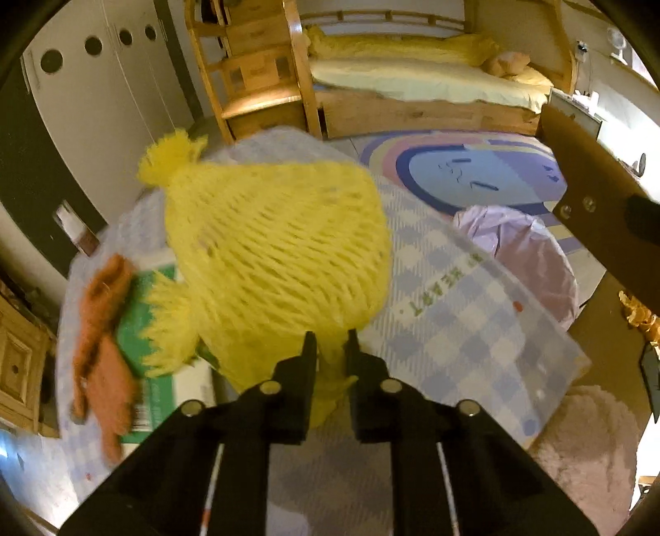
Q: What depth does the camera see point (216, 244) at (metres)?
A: In this image, the depth of point (216, 244) is roughly 0.121 metres.
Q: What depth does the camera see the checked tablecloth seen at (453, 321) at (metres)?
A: In this image, the depth of the checked tablecloth seen at (453, 321) is roughly 0.138 metres.
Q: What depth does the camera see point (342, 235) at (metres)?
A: In this image, the depth of point (342, 235) is roughly 0.132 metres.
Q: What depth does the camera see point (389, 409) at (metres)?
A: In this image, the depth of point (389, 409) is roughly 0.071 metres.
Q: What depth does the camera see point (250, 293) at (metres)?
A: In this image, the depth of point (250, 293) is roughly 0.114 metres.
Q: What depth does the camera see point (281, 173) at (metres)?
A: In this image, the depth of point (281, 173) is roughly 0.154 metres.
